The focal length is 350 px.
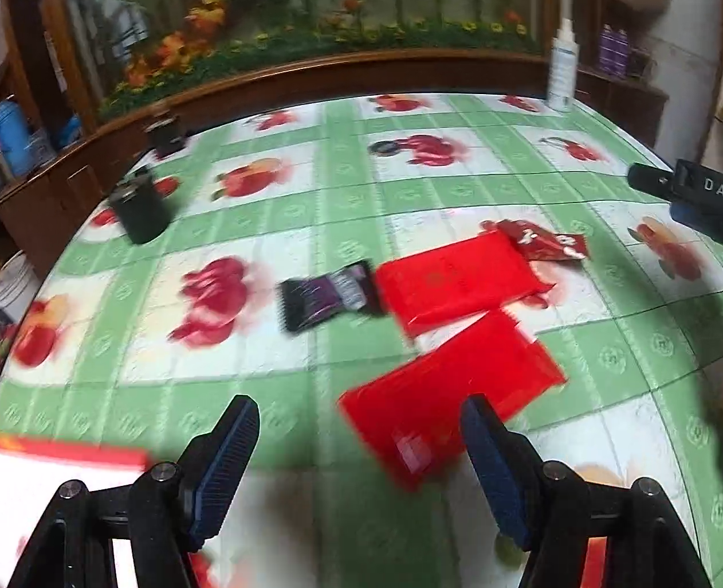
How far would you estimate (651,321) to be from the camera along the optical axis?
0.19 m

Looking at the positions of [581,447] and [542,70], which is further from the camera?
[542,70]

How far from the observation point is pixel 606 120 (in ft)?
1.42

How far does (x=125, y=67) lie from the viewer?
90.2 centimetres

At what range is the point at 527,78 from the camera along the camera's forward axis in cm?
105.5

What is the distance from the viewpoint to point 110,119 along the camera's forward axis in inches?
38.86

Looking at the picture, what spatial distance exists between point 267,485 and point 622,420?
196mm

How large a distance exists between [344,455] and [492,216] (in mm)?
222

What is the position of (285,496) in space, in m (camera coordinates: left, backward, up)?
(0.037, -0.148, -0.097)

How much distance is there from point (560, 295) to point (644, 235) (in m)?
0.15

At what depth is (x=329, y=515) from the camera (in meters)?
0.14

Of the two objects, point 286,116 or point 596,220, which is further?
point 286,116

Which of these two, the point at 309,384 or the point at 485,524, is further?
the point at 309,384

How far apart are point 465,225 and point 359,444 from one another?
18.9 cm

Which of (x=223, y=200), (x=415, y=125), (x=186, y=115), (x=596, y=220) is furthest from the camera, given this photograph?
(x=186, y=115)

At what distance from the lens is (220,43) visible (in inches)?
36.85

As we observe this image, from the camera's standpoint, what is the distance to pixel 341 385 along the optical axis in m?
0.19

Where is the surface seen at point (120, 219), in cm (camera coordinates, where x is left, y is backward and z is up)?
(24.1, -28.9, 7.6)

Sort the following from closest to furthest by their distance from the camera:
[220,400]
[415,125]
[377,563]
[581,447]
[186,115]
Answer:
[377,563] < [581,447] < [220,400] < [415,125] < [186,115]

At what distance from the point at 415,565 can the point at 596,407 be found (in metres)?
0.13

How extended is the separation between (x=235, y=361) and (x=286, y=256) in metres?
0.10

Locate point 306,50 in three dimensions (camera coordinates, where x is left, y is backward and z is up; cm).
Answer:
(18.9, -101.7, 85.5)

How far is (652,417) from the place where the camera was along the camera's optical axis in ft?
0.48
